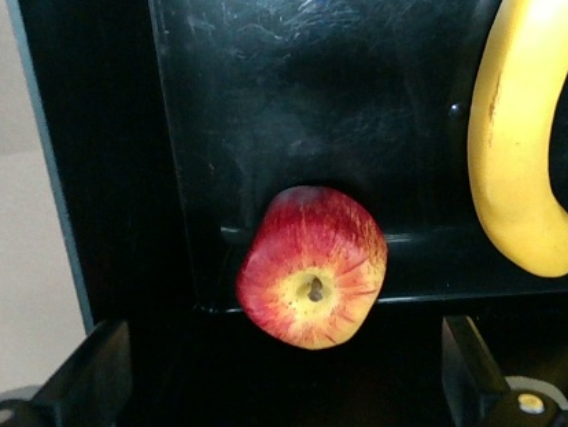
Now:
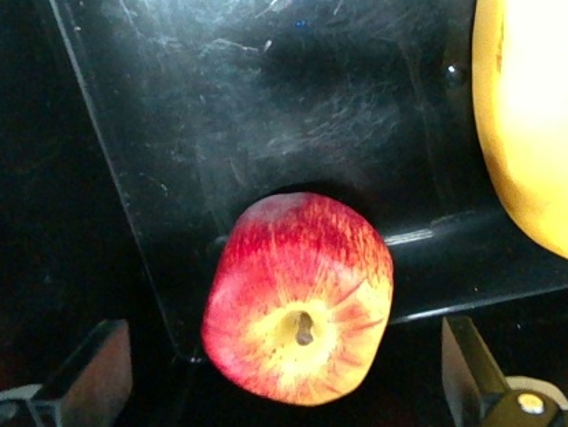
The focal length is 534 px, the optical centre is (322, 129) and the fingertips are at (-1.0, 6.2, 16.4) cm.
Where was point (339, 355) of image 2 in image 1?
[339, 312]
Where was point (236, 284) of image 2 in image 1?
[272, 248]
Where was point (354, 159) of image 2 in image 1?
[366, 167]
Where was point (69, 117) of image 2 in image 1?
[151, 100]
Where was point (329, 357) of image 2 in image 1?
[332, 313]
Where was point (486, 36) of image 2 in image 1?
[484, 88]
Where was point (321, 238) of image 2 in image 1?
[339, 222]
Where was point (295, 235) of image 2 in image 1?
[320, 217]
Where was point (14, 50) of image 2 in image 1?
[123, 42]
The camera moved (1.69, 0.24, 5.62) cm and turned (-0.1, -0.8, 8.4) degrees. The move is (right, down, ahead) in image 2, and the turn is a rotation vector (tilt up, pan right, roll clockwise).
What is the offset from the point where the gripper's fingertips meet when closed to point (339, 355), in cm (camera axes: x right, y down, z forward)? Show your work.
Match in image 1: (339, 312)
Lens distortion: small
Corrected for the turn = (339, 312) rotated by (0.1, 0.8, -8.4) degrees = (373, 306)
Disparity in y = 306 - 355 = -49 px
Pixels from centre = 306 - 129 = 177 px
Depth = (focal length * move down - pixels from centre * move ahead) / disparity = (534 * 0.24 - 177 * 5.62) / (-49) = (128.16 - 994.74) / (-49) = -866.58 / (-49) = 17.7 cm
Right of the camera = (x - centre x) * depth / focal length = (339 - 322) * 17.7 / 534 = 0.6 cm
Down from the camera = (y - centre y) * depth / focal length = (355 - 129) * 17.7 / 534 = 7.5 cm
Offset = (right, down, depth) - fingertips = (0.6, 7.5, 17.7) - (-1.0, 6.2, 16.4) = (1.6, 1.3, 1.3) cm
If I closed now, would that point be between the fingertips? maybe
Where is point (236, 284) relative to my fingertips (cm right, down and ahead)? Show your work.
Match in image 1: (272, 248)
Lens distortion: small
Corrected for the turn = (272, 248) rotated by (0.1, 0.8, -8.4) degrees = (297, 252)
Disparity in x = 297 - 236 = 61 px
Pixels from centre = 297 - 322 = -25 px
Depth = (focal length * move right - pixels from centre * move ahead) / disparity = (534 * 1.69 - (-25) * 5.62) / 61 = (902.46 - (-140.5)) / 61 = 1042.96 / 61 = 17.1 cm
Right of the camera = (x - centre x) * depth / focal length = (236 - 322) * 17.1 / 534 = -2.8 cm
Down from the camera = (y - centre y) * depth / focal length = (284 - 129) * 17.1 / 534 = 5.0 cm
Offset = (right, down, depth) - fingertips = (-2.8, 5.0, 17.1) - (-1.0, 6.2, 16.4) = (-1.8, -1.2, 0.7) cm
If I closed now, would that point be between the fingertips? maybe
